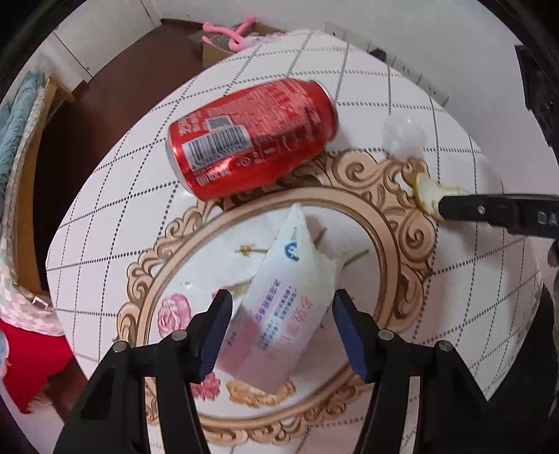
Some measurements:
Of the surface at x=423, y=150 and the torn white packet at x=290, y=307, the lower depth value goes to the torn white packet at x=290, y=307.
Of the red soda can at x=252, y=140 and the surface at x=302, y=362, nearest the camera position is the red soda can at x=252, y=140.
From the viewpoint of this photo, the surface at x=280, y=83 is 11.9 centimetres away.
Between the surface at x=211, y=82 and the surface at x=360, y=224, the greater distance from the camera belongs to the surface at x=211, y=82.
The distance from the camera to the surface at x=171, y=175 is 17.3 centimetres.
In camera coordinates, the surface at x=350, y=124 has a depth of 17.3 centimetres.
